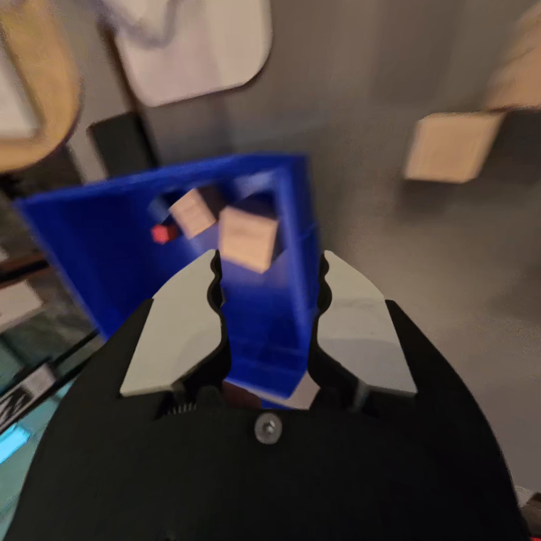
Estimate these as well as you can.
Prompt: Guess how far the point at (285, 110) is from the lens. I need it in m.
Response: 0.215 m or so.

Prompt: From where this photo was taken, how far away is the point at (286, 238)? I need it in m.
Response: About 0.193 m.

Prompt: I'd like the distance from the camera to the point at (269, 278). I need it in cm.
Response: Looks like 28.7 cm.

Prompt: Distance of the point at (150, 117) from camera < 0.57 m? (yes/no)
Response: Yes

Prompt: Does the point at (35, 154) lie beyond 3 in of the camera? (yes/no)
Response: Yes

